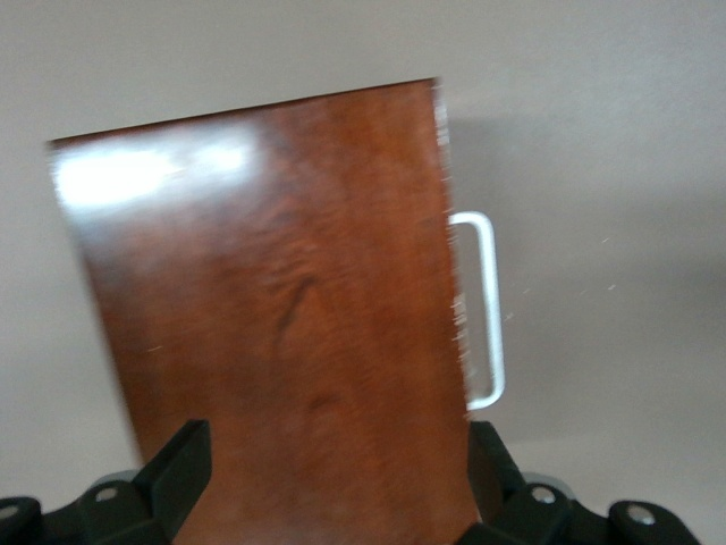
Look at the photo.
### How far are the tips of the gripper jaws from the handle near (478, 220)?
38.1 cm.

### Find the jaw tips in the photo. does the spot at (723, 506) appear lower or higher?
Lower.

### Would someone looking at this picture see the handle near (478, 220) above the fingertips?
Yes.

